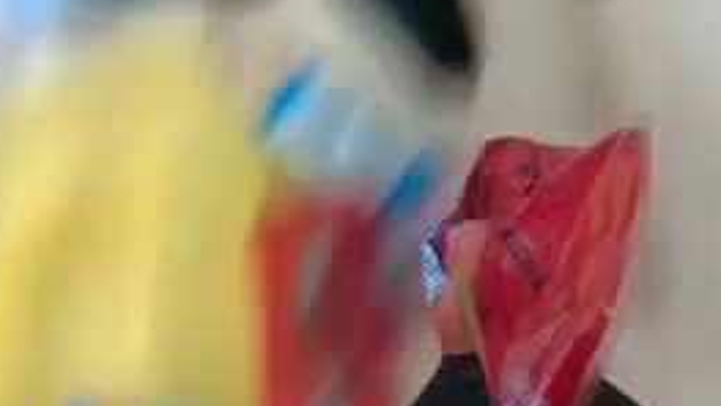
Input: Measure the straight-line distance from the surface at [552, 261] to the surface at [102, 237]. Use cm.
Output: ~34.9 cm
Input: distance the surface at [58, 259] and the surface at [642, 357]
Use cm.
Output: ~27.3 cm
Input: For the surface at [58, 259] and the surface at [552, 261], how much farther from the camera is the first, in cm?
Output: ~33.1 cm
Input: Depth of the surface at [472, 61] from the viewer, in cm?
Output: ~16.5 cm
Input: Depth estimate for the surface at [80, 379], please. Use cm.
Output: ~37.6 cm
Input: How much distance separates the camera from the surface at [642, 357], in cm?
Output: ~26.2 cm
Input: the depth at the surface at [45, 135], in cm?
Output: ~40.1 cm
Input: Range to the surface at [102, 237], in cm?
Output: ~40.9 cm
